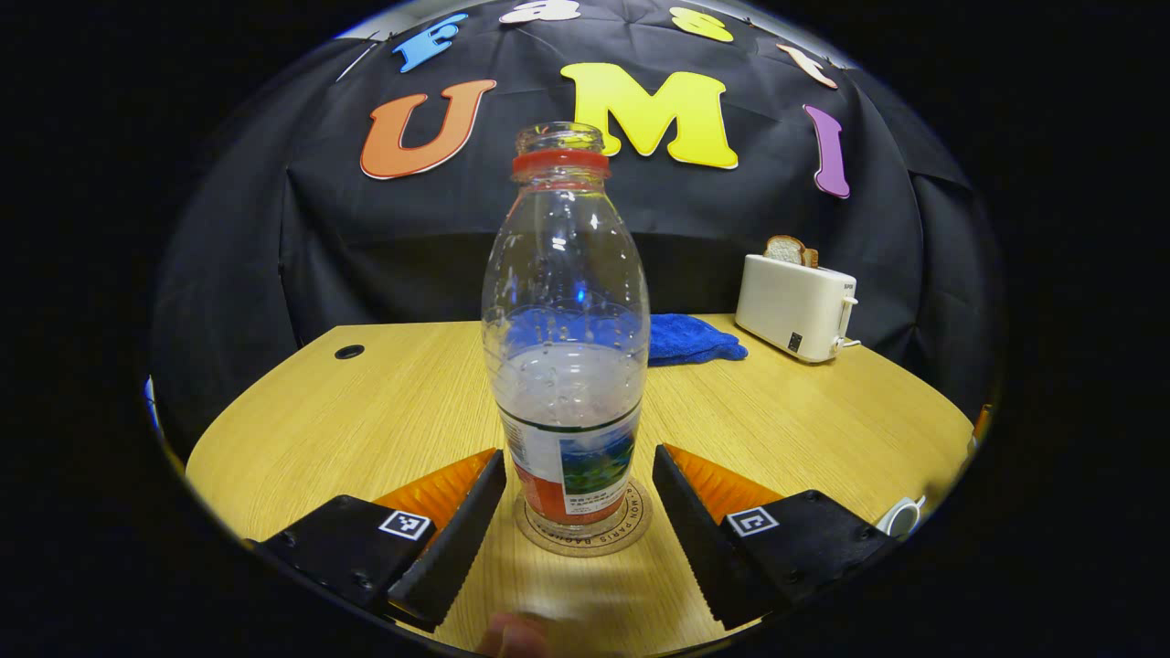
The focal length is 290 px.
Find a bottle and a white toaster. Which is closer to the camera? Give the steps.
Bottle: pixel (567, 300), depth ≈ 8.3 cm
White toaster: pixel (798, 300), depth ≈ 34.6 cm
Depths: 8.3 < 34.6
Closer: bottle
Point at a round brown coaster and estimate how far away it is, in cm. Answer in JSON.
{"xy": [611, 540], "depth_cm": 13.3}
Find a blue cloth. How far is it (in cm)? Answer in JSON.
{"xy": [688, 341], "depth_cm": 37.1}
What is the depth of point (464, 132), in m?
0.40
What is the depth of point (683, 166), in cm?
45.9
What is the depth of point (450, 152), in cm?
41.3
